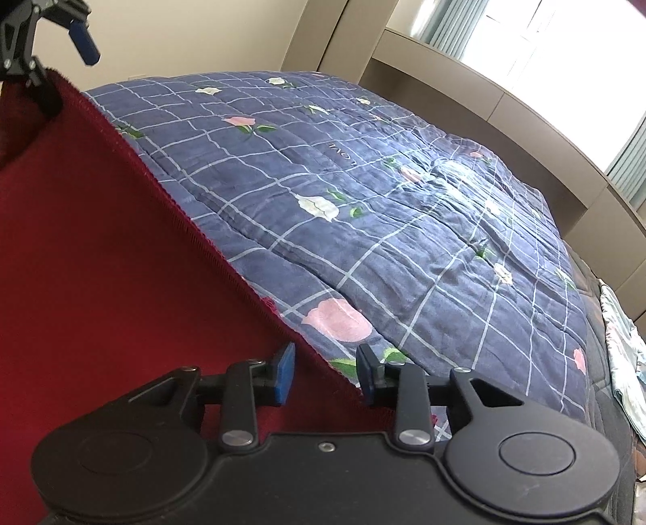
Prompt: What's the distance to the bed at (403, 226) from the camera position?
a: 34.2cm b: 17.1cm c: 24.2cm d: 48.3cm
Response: a: 34.2cm

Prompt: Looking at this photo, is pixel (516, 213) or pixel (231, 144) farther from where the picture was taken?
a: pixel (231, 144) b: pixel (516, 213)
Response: b: pixel (516, 213)

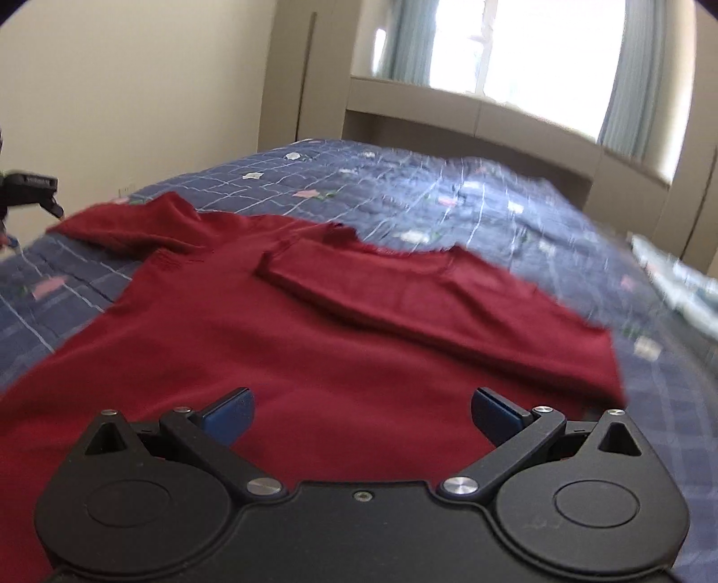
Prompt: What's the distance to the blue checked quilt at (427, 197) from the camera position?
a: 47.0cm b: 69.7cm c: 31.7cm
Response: b: 69.7cm

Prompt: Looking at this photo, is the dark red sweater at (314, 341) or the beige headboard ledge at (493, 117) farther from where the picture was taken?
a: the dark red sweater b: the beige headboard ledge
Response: b: the beige headboard ledge

